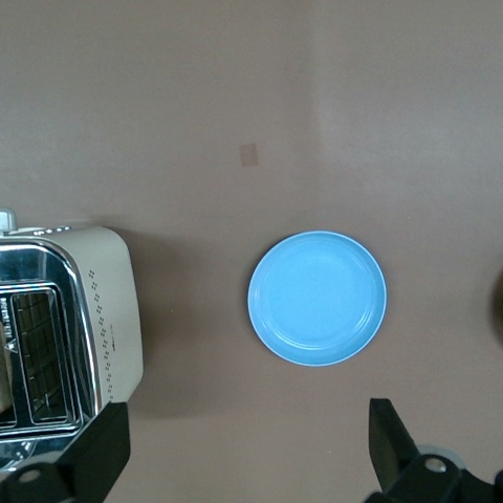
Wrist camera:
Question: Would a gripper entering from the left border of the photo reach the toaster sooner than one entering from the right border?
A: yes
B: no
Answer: A

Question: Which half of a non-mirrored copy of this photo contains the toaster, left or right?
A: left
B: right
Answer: A

